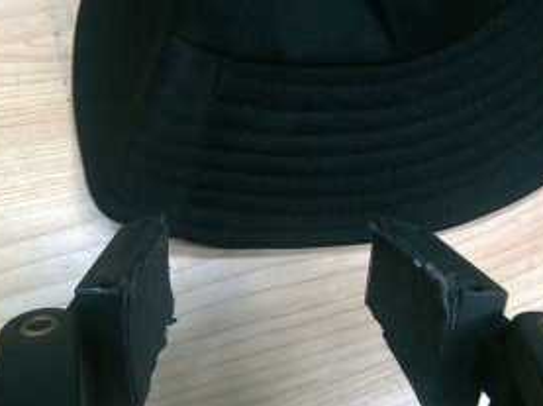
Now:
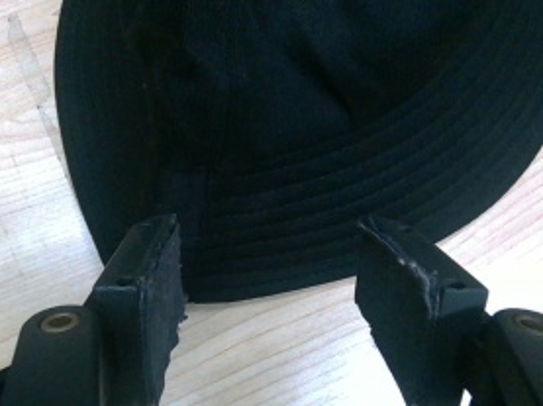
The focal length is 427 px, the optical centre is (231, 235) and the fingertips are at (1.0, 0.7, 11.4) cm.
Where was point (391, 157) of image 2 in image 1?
[429, 108]
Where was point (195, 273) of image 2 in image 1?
[188, 202]
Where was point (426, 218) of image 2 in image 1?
[462, 189]
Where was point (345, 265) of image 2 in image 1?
[363, 227]
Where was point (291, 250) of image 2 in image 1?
[303, 195]
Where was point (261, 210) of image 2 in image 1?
[276, 135]
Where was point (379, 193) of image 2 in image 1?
[411, 148]
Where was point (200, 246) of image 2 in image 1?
[200, 161]
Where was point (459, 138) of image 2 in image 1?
[507, 105]
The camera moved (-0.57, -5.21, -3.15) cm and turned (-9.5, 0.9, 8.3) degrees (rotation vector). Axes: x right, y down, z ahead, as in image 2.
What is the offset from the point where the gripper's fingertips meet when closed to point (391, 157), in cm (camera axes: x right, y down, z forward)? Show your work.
In image 1: (429, 108)
Lens distortion: small
Without the rotation = (429, 108) rotated by (9.5, -0.9, -8.3) degrees = (408, -2)
Parallax in y = -2 − 157 = -159 px
Pixels from centre = -2 − 235 = -237 px
Depth = (focal length × move down − pixels from centre × move ahead) / parallax = (427 × (-5.21) − (-237) × (-3.15)) / (-159) = (-2224.67 − 746.55) / (-159) = -2971.22 / (-159) = 18.7 cm
Right of the camera = (x − centre x) × depth / focal length = (391 − 231) × 18.7 / 427 = 7.0 cm
Down from the camera = (y − centre y) × depth / focal length = (157 − 235) × 18.7 / 427 = -3.4 cm
From the fingertips = (right, down, depth) − fingertips = (7.0, -3.4, 18.7) − (1.0, 0.7, 11.4) = (6.0, -4.1, 7.3) cm
If I closed now, would that point be between the fingertips? no
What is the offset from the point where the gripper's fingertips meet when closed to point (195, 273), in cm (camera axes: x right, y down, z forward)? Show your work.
In image 1: (188, 202)
Lens distortion: small
Without the rotation = (188, 202) rotated by (9.5, -0.9, -8.3) degrees = (170, 137)
Parallax in y = 137 − 273 = -136 px
Pixels from centre = 137 − 235 = -98 px
Depth = (focal length × move down − pixels from centre × move ahead) / parallax = (427 × (-5.21) − (-98) × (-3.15)) / (-136) = (-2224.67 − 308.7) / (-136) = -2533.37 / (-136) = 18.6 cm
Right of the camera = (x − centre x) × depth / focal length = (195 − 231) × 18.6 / 427 = -1.6 cm
Down from the camera = (y − centre y) × depth / focal length = (273 − 235) × 18.6 / 427 = 1.7 cm
From the fingertips = (right, down, depth) − fingertips = (-1.6, 1.7, 18.6) − (1.0, 0.7, 11.4) = (-2.6, 1.0, 7.2) cm
If I closed now, would that point be between the fingertips? no
